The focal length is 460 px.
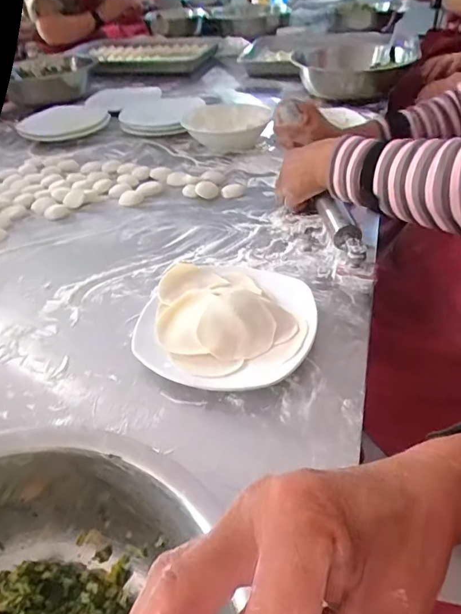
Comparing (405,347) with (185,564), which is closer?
(185,564)

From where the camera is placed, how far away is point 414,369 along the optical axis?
0.640 metres

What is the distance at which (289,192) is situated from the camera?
24.95 inches

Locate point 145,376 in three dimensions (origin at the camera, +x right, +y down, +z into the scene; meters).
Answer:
(-0.081, 0.066, 0.434)

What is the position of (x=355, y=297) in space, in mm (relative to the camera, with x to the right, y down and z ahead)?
(143, -10, 523)

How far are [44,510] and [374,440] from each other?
0.576 m

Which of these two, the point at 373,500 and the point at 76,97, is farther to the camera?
the point at 76,97

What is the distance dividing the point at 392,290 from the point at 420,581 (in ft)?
1.892

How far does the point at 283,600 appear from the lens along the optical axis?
0.433 ft

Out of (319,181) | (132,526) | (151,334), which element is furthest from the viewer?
(319,181)

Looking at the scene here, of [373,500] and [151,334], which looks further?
[151,334]

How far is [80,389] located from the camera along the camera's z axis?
437 mm

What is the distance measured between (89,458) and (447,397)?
1.703ft

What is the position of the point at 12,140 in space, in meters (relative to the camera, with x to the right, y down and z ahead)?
(-0.490, -0.375, 1.017)

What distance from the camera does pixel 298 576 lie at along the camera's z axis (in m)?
0.135

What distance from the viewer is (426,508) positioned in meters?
0.164

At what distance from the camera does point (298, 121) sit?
27.72 inches

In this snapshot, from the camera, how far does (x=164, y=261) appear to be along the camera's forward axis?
598 millimetres

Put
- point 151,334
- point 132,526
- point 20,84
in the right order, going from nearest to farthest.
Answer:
point 132,526 < point 151,334 < point 20,84

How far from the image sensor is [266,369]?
431 millimetres

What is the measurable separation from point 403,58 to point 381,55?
61 millimetres

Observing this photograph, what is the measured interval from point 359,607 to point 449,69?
1250 mm

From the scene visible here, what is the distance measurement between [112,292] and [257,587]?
0.455 metres
